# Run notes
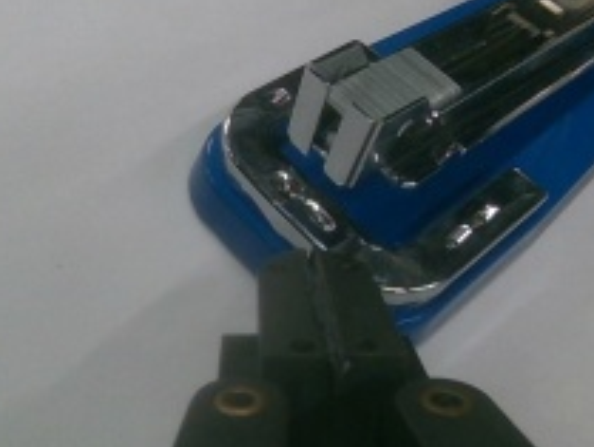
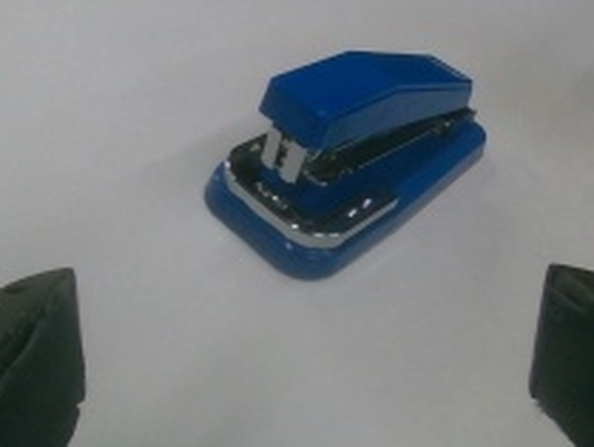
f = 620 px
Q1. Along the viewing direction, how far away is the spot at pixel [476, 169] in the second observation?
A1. around 286 mm

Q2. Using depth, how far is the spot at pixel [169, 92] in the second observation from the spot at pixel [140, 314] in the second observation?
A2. around 119 mm

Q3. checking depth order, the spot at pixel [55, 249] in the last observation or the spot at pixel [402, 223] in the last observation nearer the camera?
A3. the spot at pixel [55, 249] in the last observation

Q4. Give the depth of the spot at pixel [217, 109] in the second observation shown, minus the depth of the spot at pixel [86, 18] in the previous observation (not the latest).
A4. 118 mm

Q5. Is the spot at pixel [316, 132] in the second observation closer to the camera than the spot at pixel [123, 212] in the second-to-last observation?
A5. no

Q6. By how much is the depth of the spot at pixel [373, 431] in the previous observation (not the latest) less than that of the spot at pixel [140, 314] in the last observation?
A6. 111 mm

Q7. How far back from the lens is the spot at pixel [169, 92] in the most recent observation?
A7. around 267 mm

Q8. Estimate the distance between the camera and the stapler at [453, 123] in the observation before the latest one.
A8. around 113 mm

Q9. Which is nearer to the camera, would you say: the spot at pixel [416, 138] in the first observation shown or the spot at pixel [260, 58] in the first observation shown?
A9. the spot at pixel [416, 138] in the first observation shown

